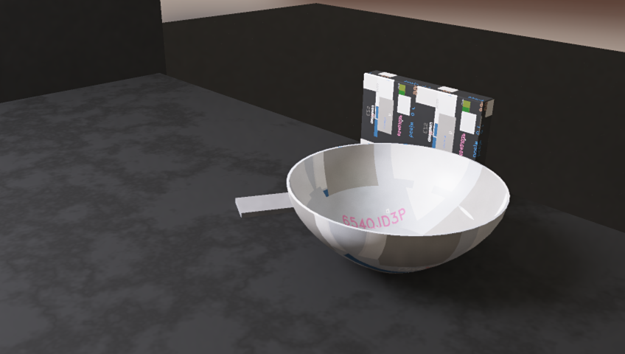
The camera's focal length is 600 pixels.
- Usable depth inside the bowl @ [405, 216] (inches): 2 inches
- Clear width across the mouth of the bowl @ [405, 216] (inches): 6 inches
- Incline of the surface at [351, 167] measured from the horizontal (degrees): 59°
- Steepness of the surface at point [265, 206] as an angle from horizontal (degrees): 2°
